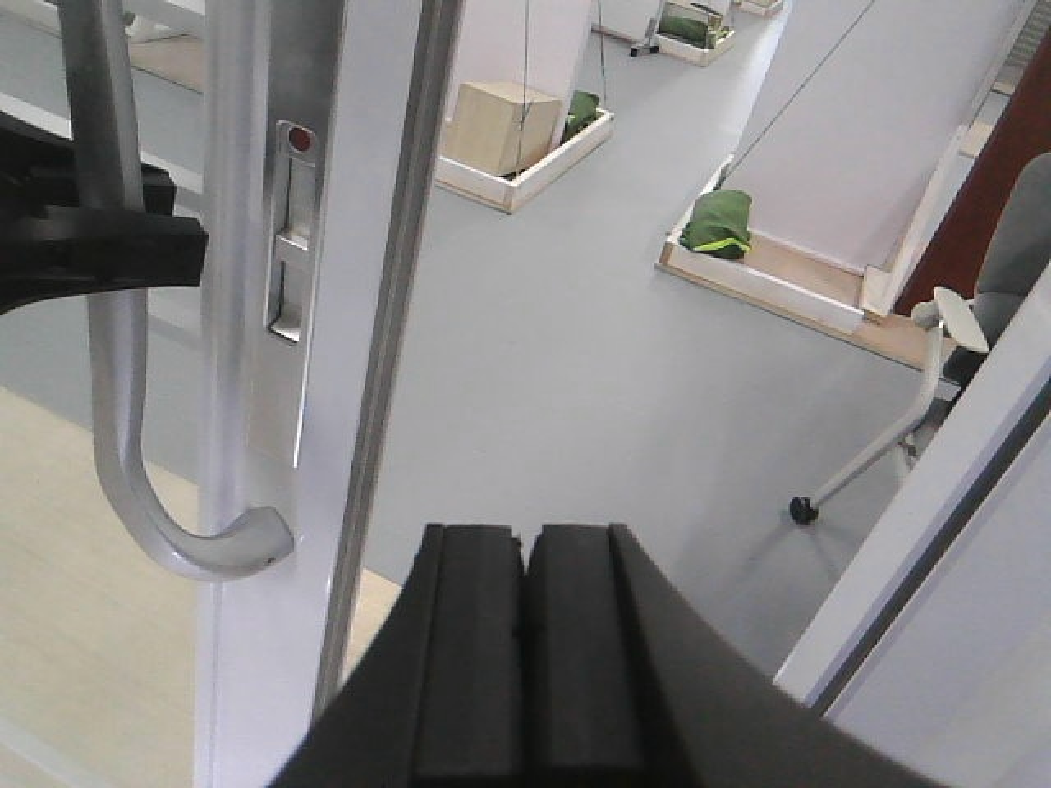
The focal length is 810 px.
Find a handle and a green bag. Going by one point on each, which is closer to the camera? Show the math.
Handle: pixel (257, 540), depth ≈ 35.5 cm
Green bag: pixel (716, 229), depth ≈ 248.4 cm
Compare the depths: 35.5 < 248.4
Answer: handle
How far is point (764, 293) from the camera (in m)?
2.512
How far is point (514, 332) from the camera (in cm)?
206.9
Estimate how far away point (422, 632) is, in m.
0.087
